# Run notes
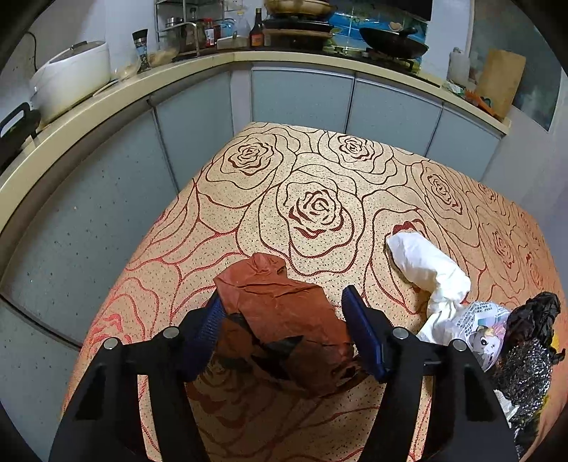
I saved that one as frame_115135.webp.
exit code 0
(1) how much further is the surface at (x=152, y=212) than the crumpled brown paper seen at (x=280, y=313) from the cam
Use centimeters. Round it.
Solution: about 32 centimetres
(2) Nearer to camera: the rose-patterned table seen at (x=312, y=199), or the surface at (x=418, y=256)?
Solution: the surface at (x=418, y=256)
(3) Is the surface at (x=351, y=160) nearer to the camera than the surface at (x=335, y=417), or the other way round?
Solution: the surface at (x=335, y=417)
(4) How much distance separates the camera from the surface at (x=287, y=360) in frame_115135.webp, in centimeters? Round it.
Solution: about 8 centimetres
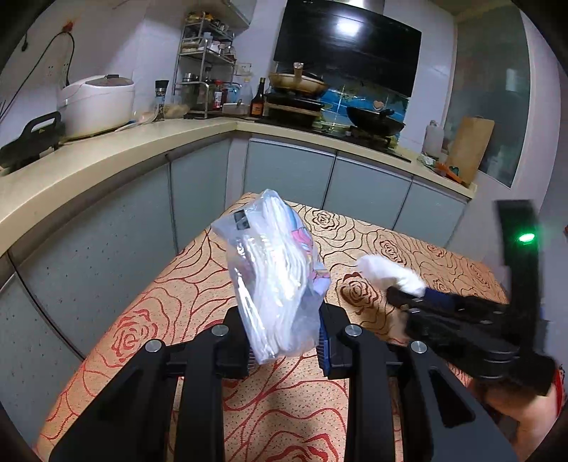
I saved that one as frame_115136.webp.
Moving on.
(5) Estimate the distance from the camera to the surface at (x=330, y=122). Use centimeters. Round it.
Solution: about 124 centimetres
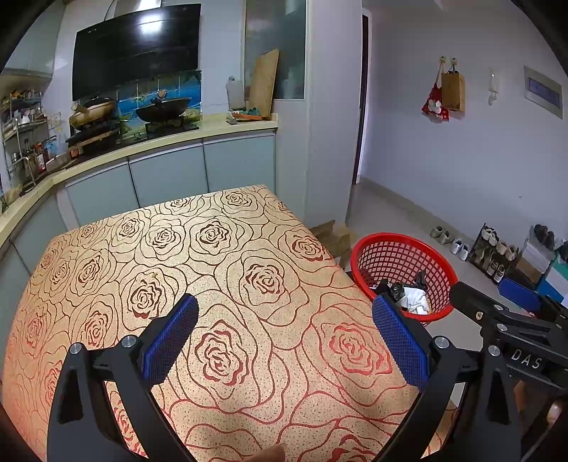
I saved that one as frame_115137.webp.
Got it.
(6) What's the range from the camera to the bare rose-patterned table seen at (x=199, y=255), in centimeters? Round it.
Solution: about 33 centimetres
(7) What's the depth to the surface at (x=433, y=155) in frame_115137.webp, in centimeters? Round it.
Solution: about 152 centimetres
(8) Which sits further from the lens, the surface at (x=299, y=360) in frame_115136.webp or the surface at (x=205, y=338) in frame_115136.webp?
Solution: the surface at (x=299, y=360) in frame_115136.webp
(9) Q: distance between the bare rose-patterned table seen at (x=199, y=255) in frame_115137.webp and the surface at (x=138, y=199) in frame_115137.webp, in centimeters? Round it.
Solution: about 79 centimetres
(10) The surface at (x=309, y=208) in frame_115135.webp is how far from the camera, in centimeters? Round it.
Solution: about 20 centimetres
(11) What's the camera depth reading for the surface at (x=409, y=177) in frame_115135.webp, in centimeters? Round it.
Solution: about 25 centimetres
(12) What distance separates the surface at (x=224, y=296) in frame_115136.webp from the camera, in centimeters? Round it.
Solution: about 23 centimetres
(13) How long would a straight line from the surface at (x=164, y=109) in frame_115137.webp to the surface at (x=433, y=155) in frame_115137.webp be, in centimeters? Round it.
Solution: about 204 centimetres
